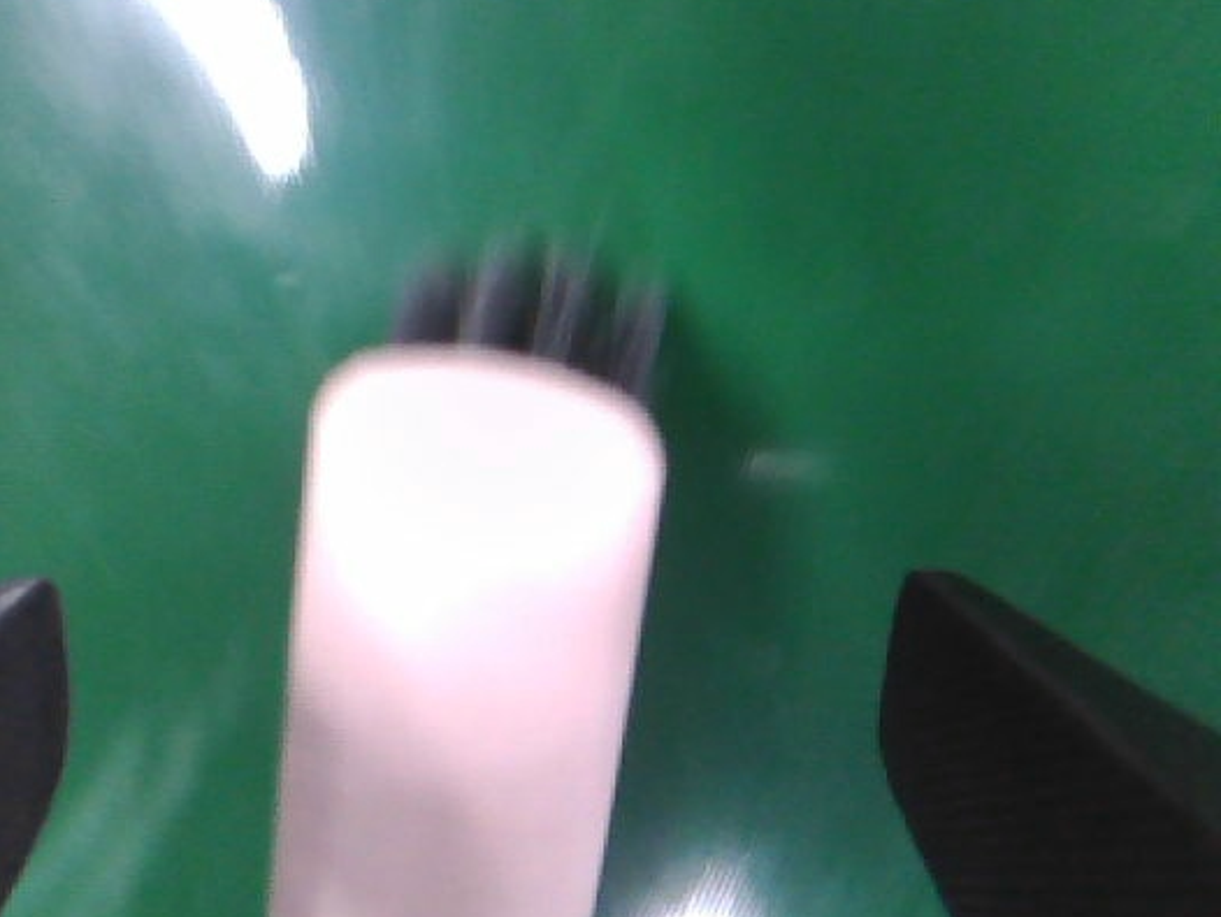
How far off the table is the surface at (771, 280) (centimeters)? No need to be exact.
0
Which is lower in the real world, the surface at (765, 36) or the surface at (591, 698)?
surface at (765, 36)
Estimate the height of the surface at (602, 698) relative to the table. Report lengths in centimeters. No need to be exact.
5
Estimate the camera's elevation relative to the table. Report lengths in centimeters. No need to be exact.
17
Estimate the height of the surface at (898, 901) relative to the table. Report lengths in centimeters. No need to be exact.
2
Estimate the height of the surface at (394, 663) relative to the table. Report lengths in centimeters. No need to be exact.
6
